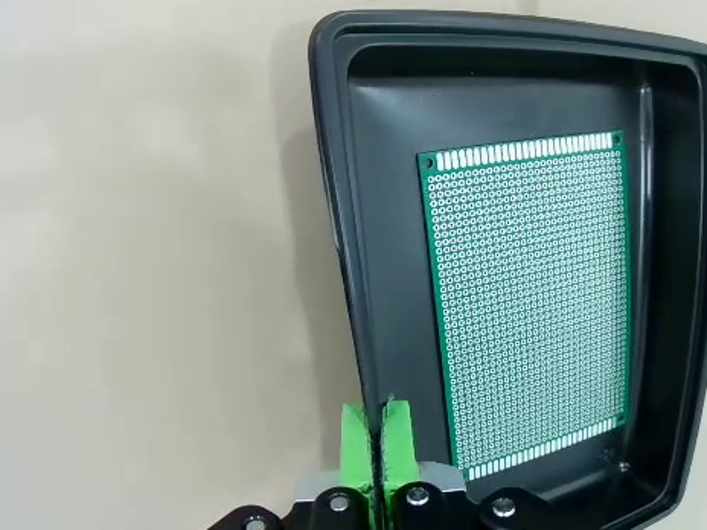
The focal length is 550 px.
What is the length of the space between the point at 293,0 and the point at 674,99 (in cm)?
12.8

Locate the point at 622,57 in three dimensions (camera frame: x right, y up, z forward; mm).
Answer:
(80, 64, 145)

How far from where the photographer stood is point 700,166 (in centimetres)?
15.5

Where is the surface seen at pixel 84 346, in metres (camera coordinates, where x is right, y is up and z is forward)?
(-0.086, -0.026, 0.161)

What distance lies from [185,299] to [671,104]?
0.565ft

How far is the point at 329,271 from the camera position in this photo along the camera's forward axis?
171 mm

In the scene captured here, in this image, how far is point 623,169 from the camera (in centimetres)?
17.2

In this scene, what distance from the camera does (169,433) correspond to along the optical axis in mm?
172

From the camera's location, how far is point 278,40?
6.03 inches

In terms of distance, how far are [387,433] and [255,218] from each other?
0.242 feet

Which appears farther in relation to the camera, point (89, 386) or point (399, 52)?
point (89, 386)

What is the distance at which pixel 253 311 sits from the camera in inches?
6.66

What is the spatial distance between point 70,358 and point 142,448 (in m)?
0.039

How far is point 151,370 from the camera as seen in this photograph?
16.6 centimetres

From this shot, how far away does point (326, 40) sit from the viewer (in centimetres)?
11.9

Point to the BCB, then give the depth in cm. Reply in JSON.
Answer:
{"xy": [529, 306], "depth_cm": 17.4}

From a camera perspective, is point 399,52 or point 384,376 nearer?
point 399,52

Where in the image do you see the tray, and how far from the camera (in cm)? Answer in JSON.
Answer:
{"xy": [683, 280], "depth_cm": 16.9}
